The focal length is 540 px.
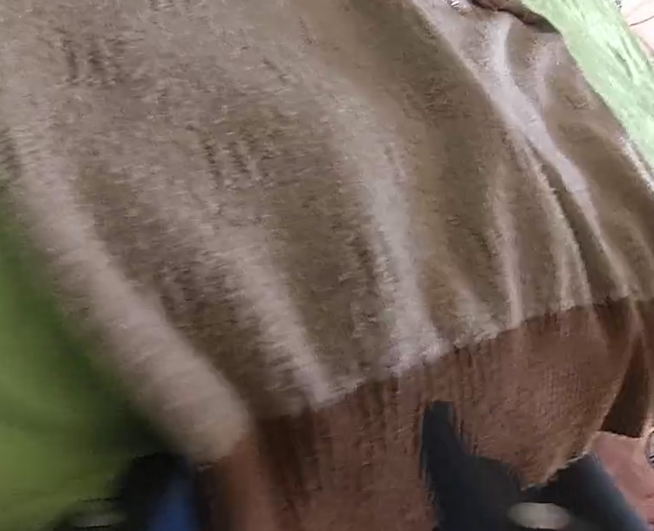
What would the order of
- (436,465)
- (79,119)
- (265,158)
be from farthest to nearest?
(265,158)
(79,119)
(436,465)

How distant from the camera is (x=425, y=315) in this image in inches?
6.36

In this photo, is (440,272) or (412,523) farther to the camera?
(440,272)

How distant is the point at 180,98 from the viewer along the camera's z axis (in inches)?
5.84

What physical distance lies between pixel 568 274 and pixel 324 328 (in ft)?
0.436

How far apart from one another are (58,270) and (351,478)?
0.085m

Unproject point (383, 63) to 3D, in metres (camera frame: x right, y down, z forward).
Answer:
(0.025, -0.091, 0.232)

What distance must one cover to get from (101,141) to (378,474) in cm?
11.1

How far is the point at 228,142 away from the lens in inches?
5.87

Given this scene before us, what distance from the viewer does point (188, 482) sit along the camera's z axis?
96 millimetres

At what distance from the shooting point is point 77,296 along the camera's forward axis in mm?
103

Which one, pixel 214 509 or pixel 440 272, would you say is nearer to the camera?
pixel 214 509

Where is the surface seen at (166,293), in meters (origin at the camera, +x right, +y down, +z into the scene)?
(-0.036, 0.006, 0.117)

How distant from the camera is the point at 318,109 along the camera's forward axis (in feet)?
0.590

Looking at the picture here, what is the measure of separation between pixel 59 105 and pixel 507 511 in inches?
5.36

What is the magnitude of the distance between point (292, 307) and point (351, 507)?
0.173ft

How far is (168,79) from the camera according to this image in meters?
0.150

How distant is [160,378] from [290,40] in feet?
0.493

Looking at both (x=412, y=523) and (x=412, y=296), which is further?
(x=412, y=296)

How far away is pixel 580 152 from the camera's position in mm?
356

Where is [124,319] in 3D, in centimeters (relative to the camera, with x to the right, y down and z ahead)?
(-4.2, 1.1, 10.6)

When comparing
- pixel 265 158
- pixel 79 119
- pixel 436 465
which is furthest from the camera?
pixel 265 158

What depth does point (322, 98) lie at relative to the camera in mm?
185
